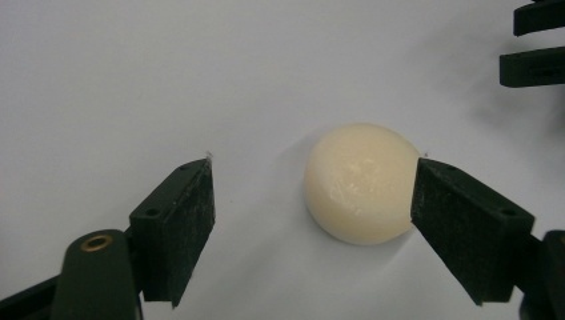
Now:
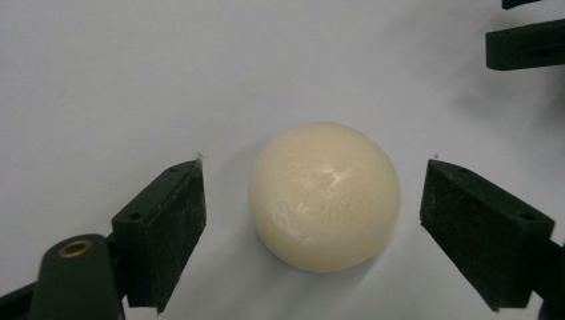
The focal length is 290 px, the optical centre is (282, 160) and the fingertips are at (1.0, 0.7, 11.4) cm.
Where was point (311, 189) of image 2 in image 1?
[359, 174]
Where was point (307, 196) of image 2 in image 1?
[356, 179]
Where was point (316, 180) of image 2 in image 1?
[363, 167]
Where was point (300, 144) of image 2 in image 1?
[348, 139]
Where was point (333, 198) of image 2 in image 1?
[377, 181]
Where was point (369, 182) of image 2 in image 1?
[404, 170]
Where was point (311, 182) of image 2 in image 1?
[359, 168]
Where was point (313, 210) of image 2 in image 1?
[362, 189]
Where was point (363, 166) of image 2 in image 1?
[397, 158]
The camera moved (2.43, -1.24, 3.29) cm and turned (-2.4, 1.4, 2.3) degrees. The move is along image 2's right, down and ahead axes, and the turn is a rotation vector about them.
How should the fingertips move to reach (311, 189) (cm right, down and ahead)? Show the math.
Match in image 1: (359, 174)
Lens distortion: small
Corrected for the turn = (359, 174) rotated by (2.4, -1.4, -2.3) degrees = (352, 159)
Shift in x = 352 − 311 = 41 px
Pixels from centre = 352 − 282 = 70 px
Depth = (focal length × move right − pixels from centre × move ahead) / shift = (290 × 2.43 − 70 × 3.29) / 41 = (704.7 − 230.3) / 41 = 474.4 / 41 = 11.6 cm
Right of the camera = (x − centre x) × depth / focal length = (311 − 282) × 11.6 / 290 = 1.2 cm
Down from the camera = (y − centre y) × depth / focal length = (189 − 160) × 11.6 / 290 = 1.2 cm
Offset = (right, down, depth) − fingertips = (1.2, 1.2, 11.6) − (1.0, 0.7, 11.4) = (0.2, 0.5, 0.2) cm
Between the fingers? yes
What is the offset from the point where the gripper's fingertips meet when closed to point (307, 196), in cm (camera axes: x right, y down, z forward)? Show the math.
Match in image 1: (356, 179)
Lens distortion: small
Corrected for the turn = (356, 179) rotated by (2.4, -1.4, -2.3) degrees = (349, 164)
Shift in x = 349 − 307 = 42 px
Pixels from centre = 349 − 282 = 67 px
Depth = (focal length × move right − pixels from centre × move ahead) / shift = (290 × 2.43 − 67 × 3.29) / 42 = (704.7 − 220.43) / 42 = 484.27 / 42 = 11.5 cm
Right of the camera = (x − centre x) × depth / focal length = (307 − 282) × 11.5 / 290 = 1.0 cm
Down from the camera = (y − centre y) × depth / focal length = (196 − 160) × 11.5 / 290 = 1.4 cm
Offset = (right, down, depth) − fingertips = (1.0, 1.4, 11.5) − (1.0, 0.7, 11.4) = (0.0, 0.7, 0.1) cm
Between the fingers? yes
